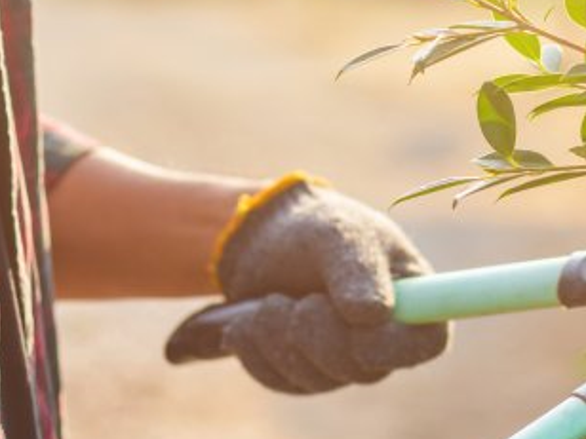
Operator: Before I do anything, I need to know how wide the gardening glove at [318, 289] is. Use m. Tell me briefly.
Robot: Something like 0.11 m.
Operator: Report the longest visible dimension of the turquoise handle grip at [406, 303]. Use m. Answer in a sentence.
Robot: My estimate is 0.21 m.
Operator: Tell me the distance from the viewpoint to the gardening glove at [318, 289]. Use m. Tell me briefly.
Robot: Estimated at 1.40 m.
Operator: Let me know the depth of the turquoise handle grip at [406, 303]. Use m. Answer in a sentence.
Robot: The camera is 1.34 m from the turquoise handle grip at [406, 303].
